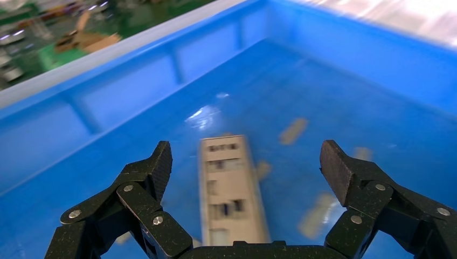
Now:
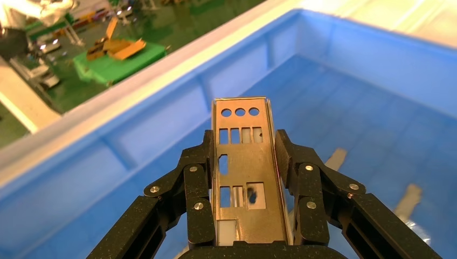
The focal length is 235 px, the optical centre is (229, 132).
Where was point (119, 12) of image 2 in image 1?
[93, 7]
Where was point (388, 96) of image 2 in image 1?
[343, 76]
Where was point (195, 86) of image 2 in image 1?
[162, 56]
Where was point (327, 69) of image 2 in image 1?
[291, 52]
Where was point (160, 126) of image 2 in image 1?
[126, 92]
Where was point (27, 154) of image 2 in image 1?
out of view
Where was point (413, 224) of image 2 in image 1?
hidden
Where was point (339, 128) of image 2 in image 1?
[299, 101]
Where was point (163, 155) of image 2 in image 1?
[129, 123]
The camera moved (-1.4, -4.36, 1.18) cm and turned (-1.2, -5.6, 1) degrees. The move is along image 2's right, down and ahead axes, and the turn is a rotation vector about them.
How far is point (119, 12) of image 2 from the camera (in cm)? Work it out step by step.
In image 1: (93, 7)
Lens distortion: small
With the camera's turn undone = (93, 7) rotated by (1.2, 5.6, -1) degrees = (119, 9)
Parallax in y = 9 - 12 = -3 px, too small to triangulate
Depth ≈ 299.6 cm
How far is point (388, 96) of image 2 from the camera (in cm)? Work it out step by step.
In image 1: (343, 76)
Lens distortion: small
With the camera's turn undone = (343, 76) rotated by (1.2, 5.6, -1) degrees = (372, 65)
Parallax in y = 65 - 96 = -31 px
Pixels from centre = 65 - 132 = -67 px
Depth = (focal length × move down - pixels from centre × move ahead) / parallax = (235 × (-4.36) - (-67) × 1.18) / (-31) = (-1024.6 - (-79.06)) / (-31) = -945.54 / (-31) = 30.5 cm
